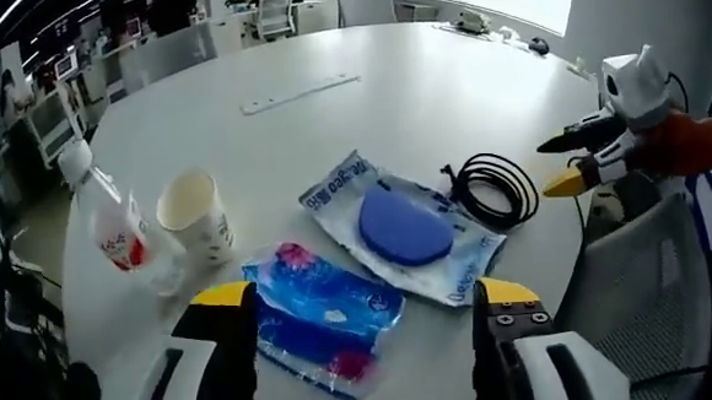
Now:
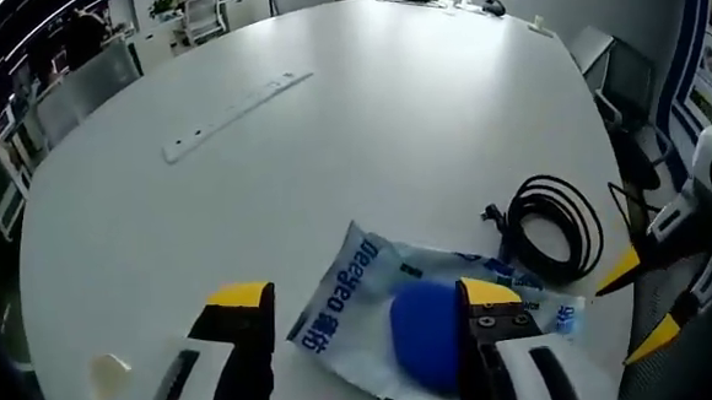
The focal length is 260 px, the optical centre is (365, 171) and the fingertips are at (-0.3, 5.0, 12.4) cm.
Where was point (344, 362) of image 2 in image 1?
[326, 219]
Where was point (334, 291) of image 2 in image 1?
[334, 180]
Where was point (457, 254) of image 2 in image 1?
[415, 184]
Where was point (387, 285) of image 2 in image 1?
[366, 188]
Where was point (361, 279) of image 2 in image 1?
[351, 179]
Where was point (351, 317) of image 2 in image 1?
[339, 198]
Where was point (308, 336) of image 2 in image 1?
[311, 199]
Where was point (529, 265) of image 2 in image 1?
[468, 206]
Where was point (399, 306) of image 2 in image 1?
[369, 199]
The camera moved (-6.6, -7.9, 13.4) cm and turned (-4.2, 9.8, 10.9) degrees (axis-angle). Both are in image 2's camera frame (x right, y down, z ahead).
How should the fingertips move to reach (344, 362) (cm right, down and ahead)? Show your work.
Match in image 1: (326, 219)
Lens distortion: too large to triangulate
Estimated depth ≈ 13.4 cm
Right of the camera ≈ -1.4 cm
Down from the camera ≈ 12.4 cm
Offset = (right, down, depth) - fingertips = (-1.4, 12.4, 13.4) - (-0.3, 5.0, 12.4) = (-1.1, 7.4, 1.0) cm
Between the fingers? no
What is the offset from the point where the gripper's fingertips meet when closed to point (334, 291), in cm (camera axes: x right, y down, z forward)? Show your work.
Match in image 1: (334, 180)
Lens distortion: too large to triangulate
Estimated depth ≈ 15.8 cm
Right of the camera ≈ -2.1 cm
Down from the camera ≈ 8.0 cm
Offset = (right, down, depth) - fingertips = (-2.1, 8.0, 15.8) - (-0.3, 5.0, 12.4) = (-1.8, 3.0, 3.4) cm
Between the fingers? no
